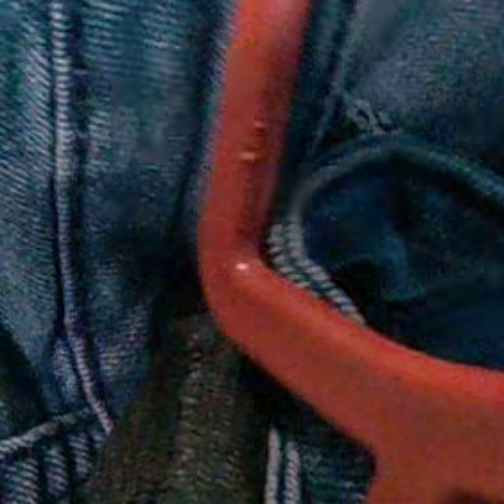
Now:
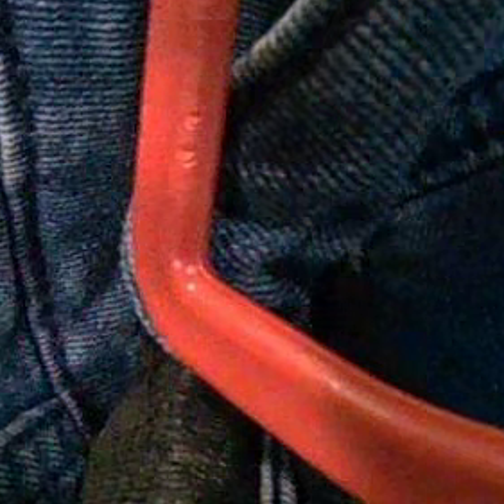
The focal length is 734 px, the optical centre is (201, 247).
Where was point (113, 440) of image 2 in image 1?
on the gripper
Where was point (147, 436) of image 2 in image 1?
on the gripper
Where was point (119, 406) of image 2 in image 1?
on the gripper
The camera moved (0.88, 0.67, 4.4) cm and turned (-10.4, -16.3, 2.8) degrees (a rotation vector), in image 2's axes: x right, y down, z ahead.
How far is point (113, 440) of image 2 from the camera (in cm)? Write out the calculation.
In image 1: it moves with the camera, so can't triangulate
Depth ≈ 6.8 cm
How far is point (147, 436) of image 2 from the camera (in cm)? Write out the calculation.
In image 1: it moves with the camera, so can't triangulate
Depth ≈ 6.4 cm
